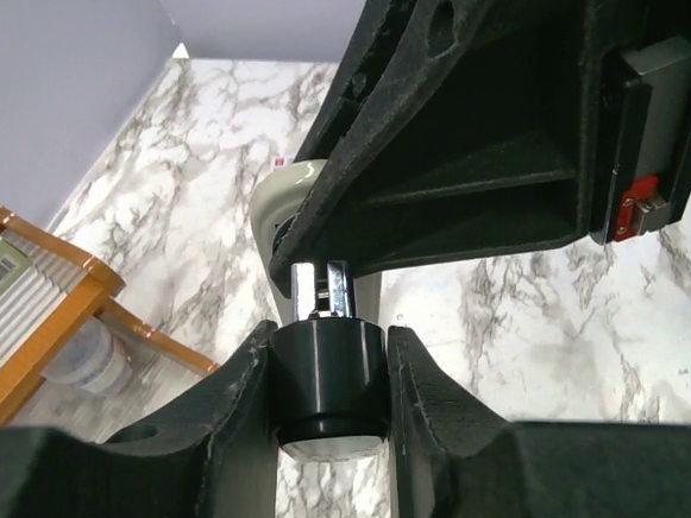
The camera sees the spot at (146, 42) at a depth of 75.6 centimetres.
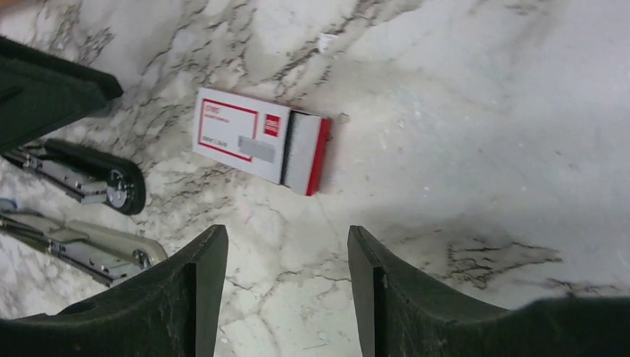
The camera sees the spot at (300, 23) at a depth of 18.9 centimetres.
